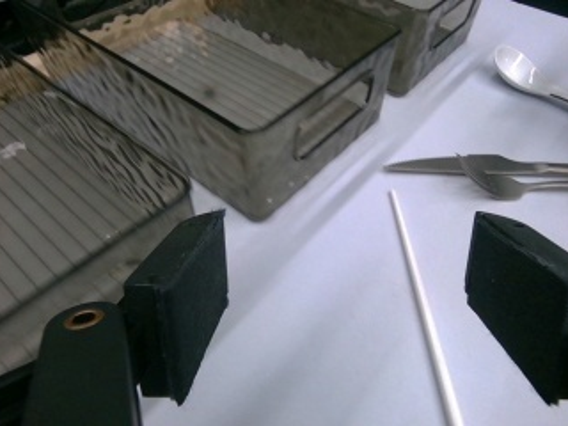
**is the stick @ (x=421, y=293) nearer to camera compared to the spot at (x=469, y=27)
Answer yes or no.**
Yes.

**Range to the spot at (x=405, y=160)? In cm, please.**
Approx. 29.2 cm.

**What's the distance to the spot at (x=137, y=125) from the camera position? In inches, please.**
Approx. 11.3 in.

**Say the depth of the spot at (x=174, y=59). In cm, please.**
Approx. 37.4 cm.

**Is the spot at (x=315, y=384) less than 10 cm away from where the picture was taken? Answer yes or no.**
No.

